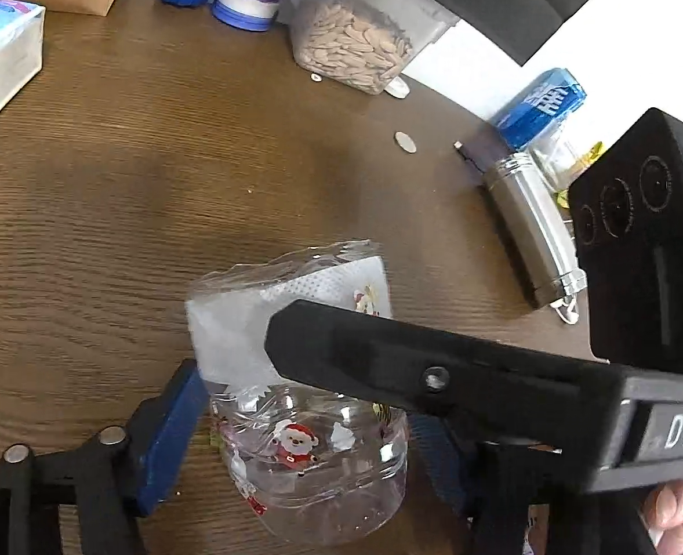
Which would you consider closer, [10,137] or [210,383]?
[210,383]

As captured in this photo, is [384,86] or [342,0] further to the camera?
[384,86]

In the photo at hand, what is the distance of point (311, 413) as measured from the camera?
0.325 feet

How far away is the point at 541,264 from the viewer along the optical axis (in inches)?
11.75

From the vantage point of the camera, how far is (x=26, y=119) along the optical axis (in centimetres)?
12.8

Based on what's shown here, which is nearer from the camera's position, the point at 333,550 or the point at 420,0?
the point at 333,550

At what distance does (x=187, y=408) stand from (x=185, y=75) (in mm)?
226

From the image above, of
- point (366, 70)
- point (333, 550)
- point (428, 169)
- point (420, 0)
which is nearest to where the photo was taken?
point (333, 550)

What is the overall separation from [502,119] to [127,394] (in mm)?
572

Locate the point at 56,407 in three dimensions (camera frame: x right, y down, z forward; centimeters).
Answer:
(-11.0, 5.2, 10.0)

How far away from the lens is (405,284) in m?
0.235

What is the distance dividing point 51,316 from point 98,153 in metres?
0.093

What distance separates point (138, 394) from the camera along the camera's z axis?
122 millimetres

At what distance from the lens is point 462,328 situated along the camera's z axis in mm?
254

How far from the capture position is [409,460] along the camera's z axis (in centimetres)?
17.9

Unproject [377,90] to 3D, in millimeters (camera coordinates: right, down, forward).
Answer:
(38, -177, 307)

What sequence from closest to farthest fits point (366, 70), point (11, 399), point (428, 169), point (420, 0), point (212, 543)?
point (11, 399)
point (212, 543)
point (420, 0)
point (366, 70)
point (428, 169)

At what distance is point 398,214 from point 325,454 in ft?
0.642

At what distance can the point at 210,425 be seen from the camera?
13.5 centimetres

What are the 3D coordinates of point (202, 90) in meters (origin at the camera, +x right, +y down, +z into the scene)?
(-0.093, -0.130, 0.209)

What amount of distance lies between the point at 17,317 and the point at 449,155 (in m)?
0.390

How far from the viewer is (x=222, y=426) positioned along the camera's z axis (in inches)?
3.88

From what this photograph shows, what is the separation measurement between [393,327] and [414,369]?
11mm
